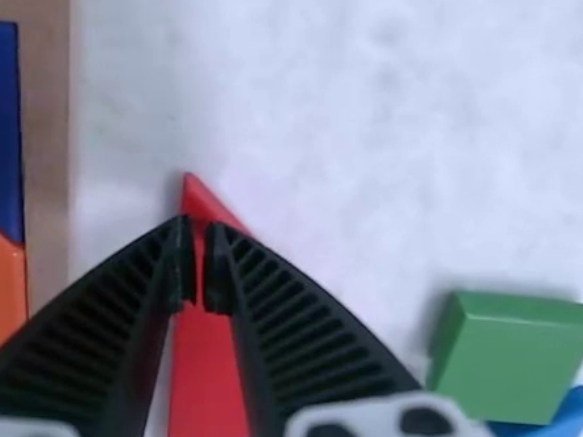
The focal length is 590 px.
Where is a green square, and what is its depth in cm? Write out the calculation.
Position in the image: (510, 353)
Edge pixels: (508, 422), (520, 295)
Size in the image = √((520 - 508)² + (422 - 295)²) = 128 px
Physical size ≈ 3.3 cm
Depth = focal length · physical size / size in the image = 590 · 3.3 / 128 = 15.2 cm
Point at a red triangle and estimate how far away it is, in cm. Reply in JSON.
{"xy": [208, 421], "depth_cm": 15.4}
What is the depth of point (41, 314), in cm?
9.9
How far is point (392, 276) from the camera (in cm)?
14.4
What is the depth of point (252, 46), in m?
0.121
